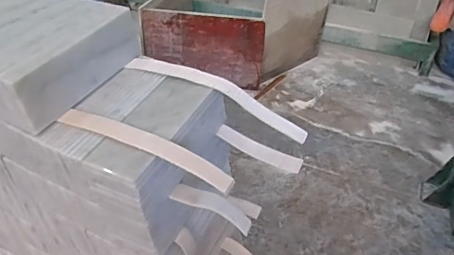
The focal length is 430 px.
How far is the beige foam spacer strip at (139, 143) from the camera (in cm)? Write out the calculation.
Opposite edges: (67, 111), (233, 183)
Actual span ≈ 30.9 cm
Span in the image = √((233 - 67)² + (183 - 111)²) = 181 px
Depth = focal length × actual span / span in the image = 430 × 30.9 / 181 = 73.4 cm
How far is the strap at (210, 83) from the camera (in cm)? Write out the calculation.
Opposite edges: (135, 58), (307, 133)
Actual span ≈ 37.2 cm
Span in the image = √((307 - 135)² + (133 - 58)²) = 188 px
Depth = focal length × actual span / span in the image = 430 × 37.2 / 188 = 85.1 cm
